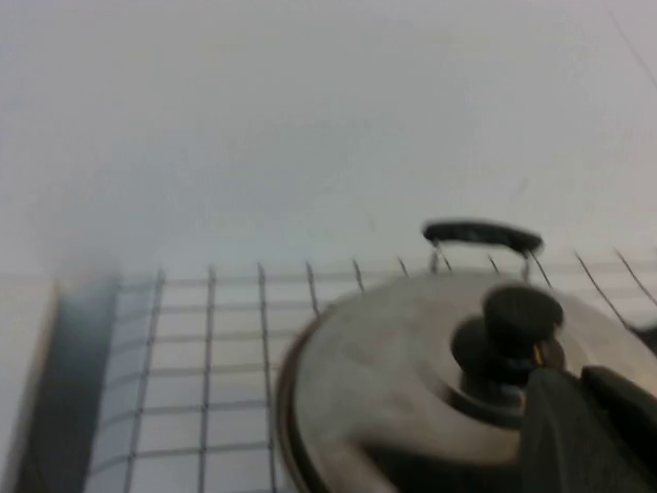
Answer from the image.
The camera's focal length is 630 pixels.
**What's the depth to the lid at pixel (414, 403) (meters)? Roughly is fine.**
0.32 meters.

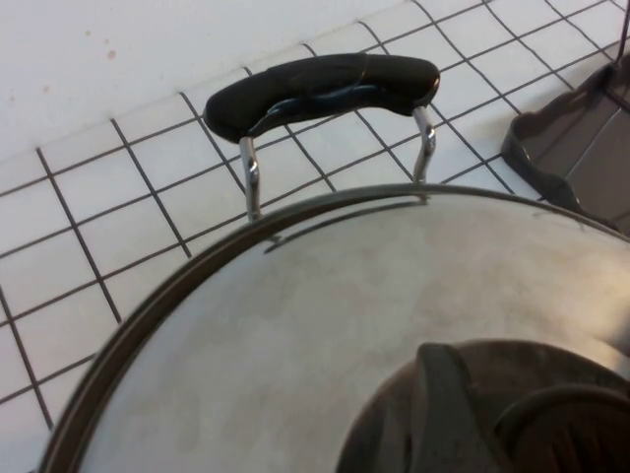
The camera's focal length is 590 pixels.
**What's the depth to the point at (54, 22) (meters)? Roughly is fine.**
0.35 meters.

